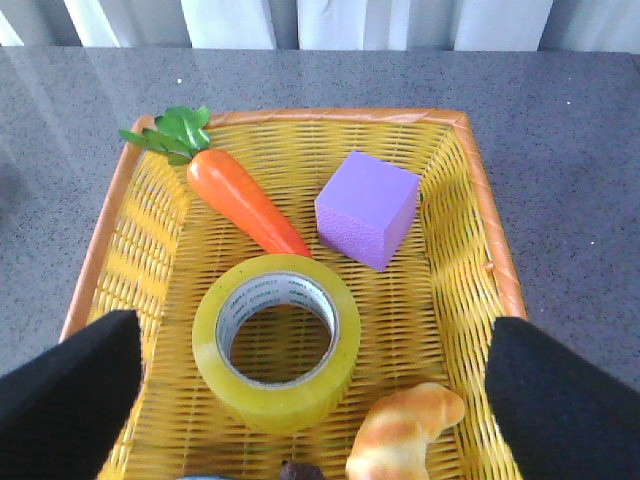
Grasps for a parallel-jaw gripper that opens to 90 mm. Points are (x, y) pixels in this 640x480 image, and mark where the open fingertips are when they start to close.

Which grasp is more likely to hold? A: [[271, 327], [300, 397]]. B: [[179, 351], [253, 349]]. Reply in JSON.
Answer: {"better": "B", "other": "too_narrow"}

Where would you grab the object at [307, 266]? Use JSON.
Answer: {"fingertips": [[186, 370], [247, 354]]}

